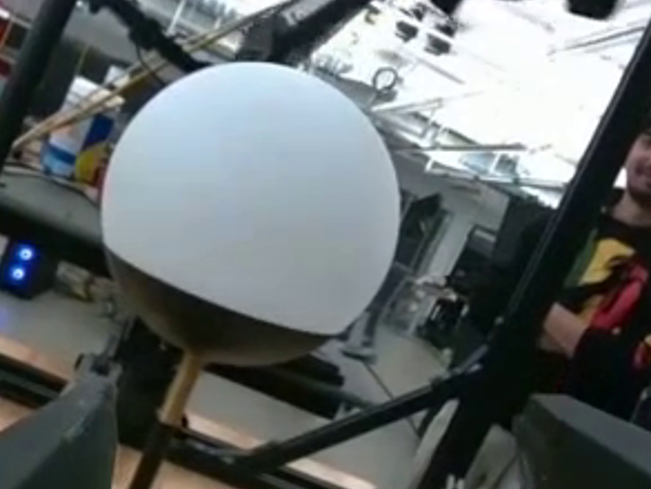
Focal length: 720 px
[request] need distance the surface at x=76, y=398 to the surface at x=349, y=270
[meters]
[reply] 0.392 m.
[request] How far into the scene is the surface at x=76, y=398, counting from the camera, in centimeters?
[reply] 9.3 cm.
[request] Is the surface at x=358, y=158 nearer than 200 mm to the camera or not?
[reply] Nope.
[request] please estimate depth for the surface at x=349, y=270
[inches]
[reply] 19.0 in.
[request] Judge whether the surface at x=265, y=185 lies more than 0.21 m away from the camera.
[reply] Yep.
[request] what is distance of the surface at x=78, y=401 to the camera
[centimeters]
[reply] 9.2 cm.
